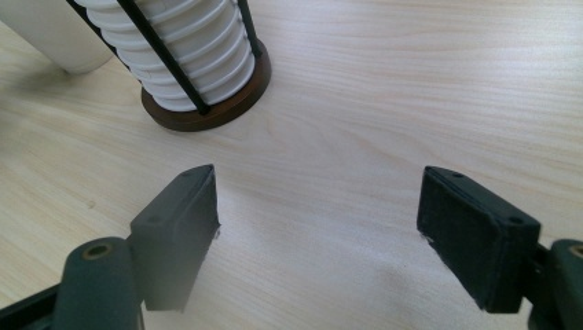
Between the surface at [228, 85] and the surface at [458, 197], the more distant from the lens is the surface at [228, 85].
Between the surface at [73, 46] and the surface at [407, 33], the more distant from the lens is the surface at [73, 46].
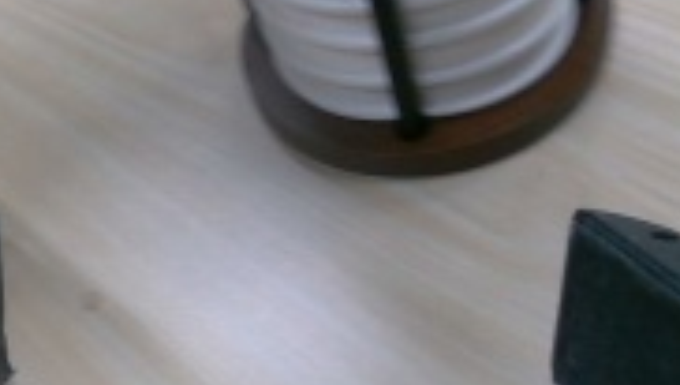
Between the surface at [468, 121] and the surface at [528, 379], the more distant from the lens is the surface at [468, 121].
